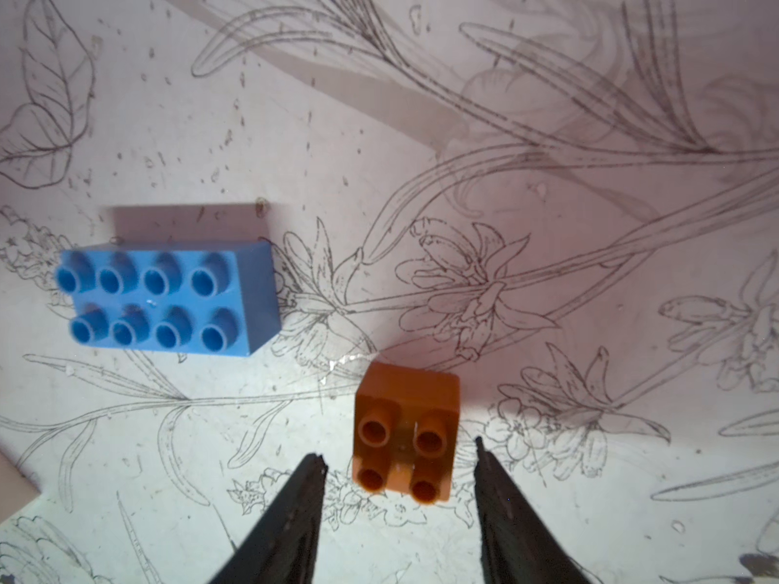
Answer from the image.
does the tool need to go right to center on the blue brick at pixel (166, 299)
No.
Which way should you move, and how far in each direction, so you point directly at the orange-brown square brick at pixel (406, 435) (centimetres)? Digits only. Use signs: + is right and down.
0.2, -0.6
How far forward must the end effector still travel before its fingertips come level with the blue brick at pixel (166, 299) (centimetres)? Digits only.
2.6
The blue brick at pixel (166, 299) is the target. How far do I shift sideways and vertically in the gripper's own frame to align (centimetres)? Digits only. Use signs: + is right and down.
-7.3, -3.9
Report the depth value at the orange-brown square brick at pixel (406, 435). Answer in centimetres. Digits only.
9.8
